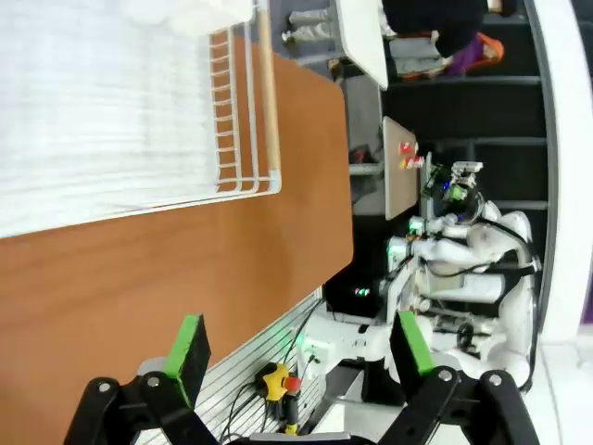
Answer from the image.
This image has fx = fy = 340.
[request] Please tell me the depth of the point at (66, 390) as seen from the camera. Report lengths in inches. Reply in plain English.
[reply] The camera is 11.6 in from the point at (66, 390).
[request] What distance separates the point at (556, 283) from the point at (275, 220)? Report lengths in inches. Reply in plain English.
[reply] About 182.8 in.
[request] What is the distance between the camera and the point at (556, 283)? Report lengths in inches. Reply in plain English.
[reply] Somewhere near 139.9 in.
